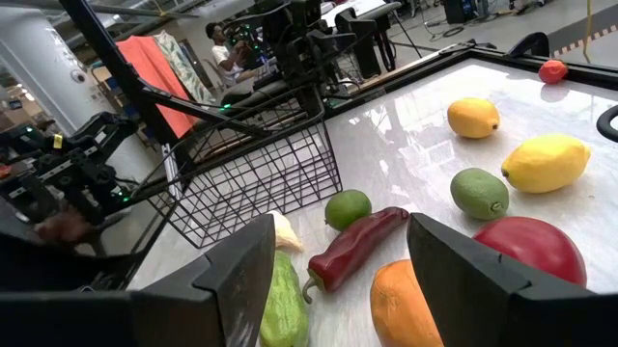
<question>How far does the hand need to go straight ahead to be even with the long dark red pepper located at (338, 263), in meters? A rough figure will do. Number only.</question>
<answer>0.15</answer>
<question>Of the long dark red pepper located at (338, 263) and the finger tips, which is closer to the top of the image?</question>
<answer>the finger tips</answer>
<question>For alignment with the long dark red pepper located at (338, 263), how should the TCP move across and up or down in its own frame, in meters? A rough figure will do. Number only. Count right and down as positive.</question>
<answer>(0.01, 0.12)</answer>
